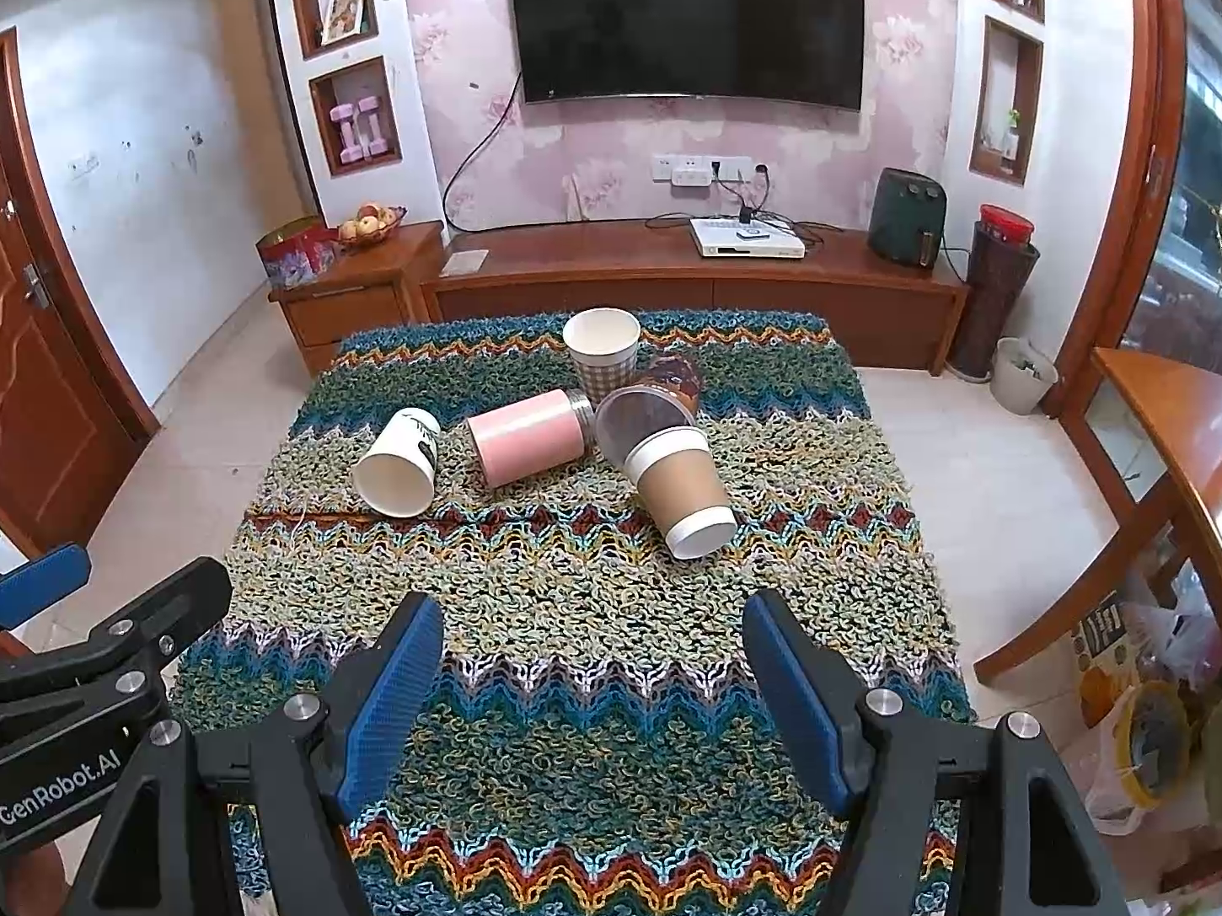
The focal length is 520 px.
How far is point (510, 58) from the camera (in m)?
1.249
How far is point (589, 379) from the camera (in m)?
0.486
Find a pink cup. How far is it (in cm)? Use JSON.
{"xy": [533, 435], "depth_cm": 43.0}
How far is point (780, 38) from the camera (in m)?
1.106
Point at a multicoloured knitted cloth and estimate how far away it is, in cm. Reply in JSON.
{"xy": [593, 793], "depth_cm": 27.7}
